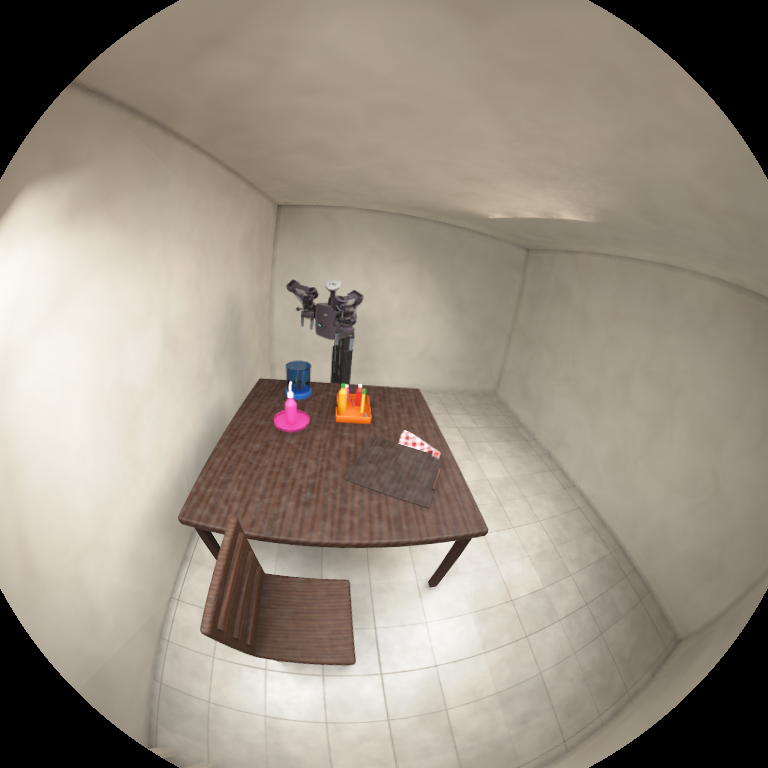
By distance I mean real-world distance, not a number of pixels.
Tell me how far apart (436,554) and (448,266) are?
10.649ft

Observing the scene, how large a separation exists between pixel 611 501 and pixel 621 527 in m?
0.297

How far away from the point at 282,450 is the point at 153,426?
2.509ft

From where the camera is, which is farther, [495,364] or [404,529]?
[495,364]

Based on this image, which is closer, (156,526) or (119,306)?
(119,306)

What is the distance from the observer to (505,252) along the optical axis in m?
3.147

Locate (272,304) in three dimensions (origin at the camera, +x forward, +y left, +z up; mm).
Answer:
(3131, 1467, 1046)

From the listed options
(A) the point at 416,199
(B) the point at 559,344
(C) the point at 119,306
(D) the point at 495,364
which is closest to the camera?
(C) the point at 119,306

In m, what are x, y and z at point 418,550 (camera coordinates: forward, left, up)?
(1.557, -0.239, -1.155)

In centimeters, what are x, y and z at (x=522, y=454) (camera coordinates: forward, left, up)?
(268.9, -161.3, -82.1)

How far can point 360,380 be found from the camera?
376.4 cm

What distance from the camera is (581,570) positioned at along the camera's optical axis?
1274 mm

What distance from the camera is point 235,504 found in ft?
2.978

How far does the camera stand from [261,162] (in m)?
1.230

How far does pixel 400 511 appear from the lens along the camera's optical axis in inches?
40.89

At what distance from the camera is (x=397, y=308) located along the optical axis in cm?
337.0

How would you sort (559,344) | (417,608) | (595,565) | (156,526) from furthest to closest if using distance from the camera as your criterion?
(559,344) → (595,565) → (417,608) → (156,526)

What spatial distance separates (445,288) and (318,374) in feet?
6.989

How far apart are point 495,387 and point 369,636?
3.924m

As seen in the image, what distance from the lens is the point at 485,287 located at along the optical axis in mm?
3356

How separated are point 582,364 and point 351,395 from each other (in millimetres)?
2473

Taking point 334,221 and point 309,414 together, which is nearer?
point 309,414

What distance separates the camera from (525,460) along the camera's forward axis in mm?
2588
